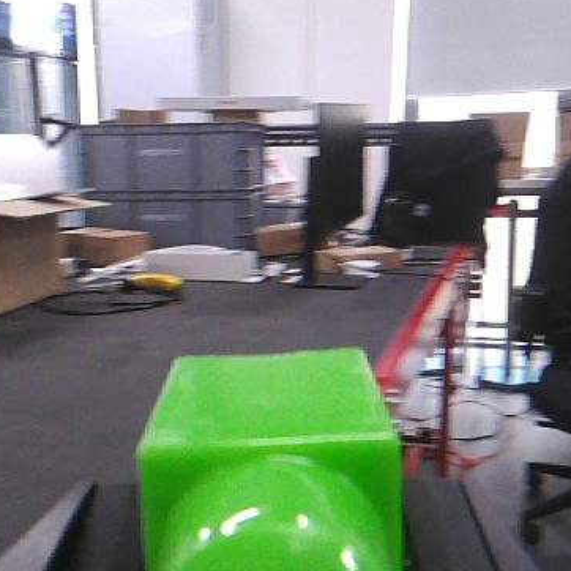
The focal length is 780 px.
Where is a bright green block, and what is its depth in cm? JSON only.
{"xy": [270, 453], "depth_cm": 9.6}
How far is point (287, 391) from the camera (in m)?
0.111
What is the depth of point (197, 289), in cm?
204.8
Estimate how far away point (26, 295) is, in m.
1.854
